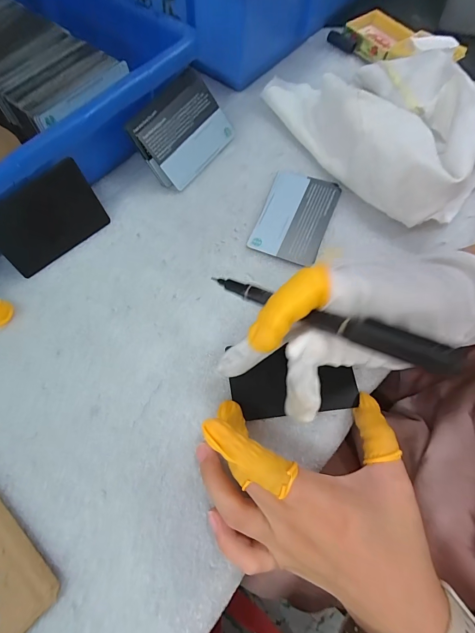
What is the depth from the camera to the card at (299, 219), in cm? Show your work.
Opposite edges: (310, 177), (279, 259)
Real size across the view ≈ 7.3 cm
Size in the image = sqrt((310 - 279)^2 + (259 - 177)^2) = 88 px
Focal length ≈ 320 px
Depth = focal length * real size / size in the image = 320 * 7.3 / 88 = 26.5 cm
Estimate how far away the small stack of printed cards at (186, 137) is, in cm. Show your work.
Opposite edges: (146, 163), (216, 101)
Real size across the view ≈ 8.1 cm
Size in the image = sqrt((216 - 146)^2 + (163 - 101)^2) = 94 px
Depth = focal length * real size / size in the image = 320 * 8.1 / 94 = 27.6 cm
